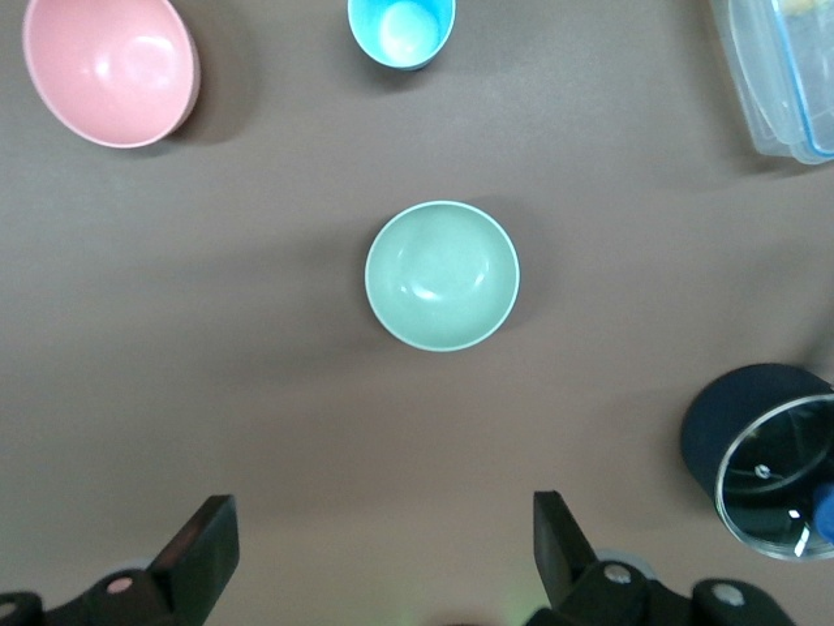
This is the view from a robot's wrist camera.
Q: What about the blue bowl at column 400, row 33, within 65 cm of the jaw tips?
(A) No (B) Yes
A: B
